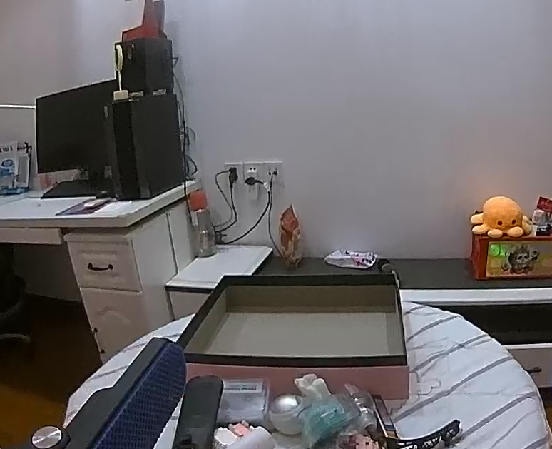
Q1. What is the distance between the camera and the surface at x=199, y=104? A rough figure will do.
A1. Approximately 1.8 metres.

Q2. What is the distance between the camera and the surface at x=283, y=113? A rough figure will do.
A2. Approximately 1.7 metres.

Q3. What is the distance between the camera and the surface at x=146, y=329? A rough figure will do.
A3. Approximately 1.5 metres.

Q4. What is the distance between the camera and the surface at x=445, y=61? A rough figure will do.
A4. Approximately 1.4 metres.

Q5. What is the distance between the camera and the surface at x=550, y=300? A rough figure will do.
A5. Approximately 1.2 metres.

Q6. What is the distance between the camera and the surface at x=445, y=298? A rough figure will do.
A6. Approximately 1.3 metres.

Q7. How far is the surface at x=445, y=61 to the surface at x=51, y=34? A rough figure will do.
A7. Approximately 1.9 metres.

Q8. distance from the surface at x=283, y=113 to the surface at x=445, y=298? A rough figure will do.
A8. Approximately 0.9 metres.

